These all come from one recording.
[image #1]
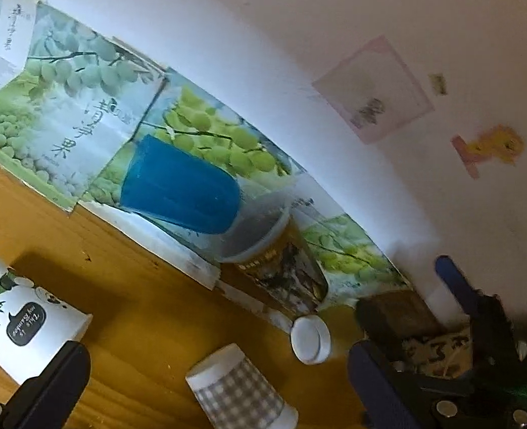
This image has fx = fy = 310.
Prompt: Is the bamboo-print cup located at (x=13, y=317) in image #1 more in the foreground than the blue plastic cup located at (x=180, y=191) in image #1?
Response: yes

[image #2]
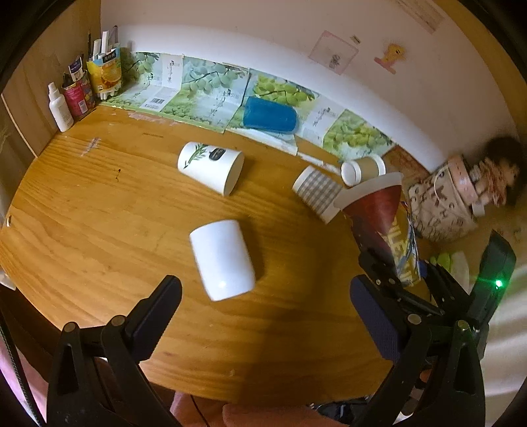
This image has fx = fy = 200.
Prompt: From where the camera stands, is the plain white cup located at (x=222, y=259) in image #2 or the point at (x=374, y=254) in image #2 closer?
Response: the point at (x=374, y=254) in image #2

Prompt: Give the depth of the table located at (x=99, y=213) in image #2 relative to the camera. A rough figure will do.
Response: 24 centimetres

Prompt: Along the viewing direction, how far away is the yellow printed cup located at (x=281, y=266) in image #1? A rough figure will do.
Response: 27 centimetres

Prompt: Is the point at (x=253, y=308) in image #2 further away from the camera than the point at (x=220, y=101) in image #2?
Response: no

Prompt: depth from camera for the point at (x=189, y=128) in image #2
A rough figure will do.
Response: 34 centimetres

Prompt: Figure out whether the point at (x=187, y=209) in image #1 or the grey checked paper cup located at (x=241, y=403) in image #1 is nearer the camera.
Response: the grey checked paper cup located at (x=241, y=403) in image #1

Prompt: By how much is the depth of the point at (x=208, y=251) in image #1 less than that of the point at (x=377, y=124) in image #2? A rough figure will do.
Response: 6 centimetres

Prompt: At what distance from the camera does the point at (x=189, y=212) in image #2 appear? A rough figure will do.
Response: 29 centimetres

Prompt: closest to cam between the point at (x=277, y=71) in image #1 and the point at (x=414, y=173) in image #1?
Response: the point at (x=277, y=71) in image #1

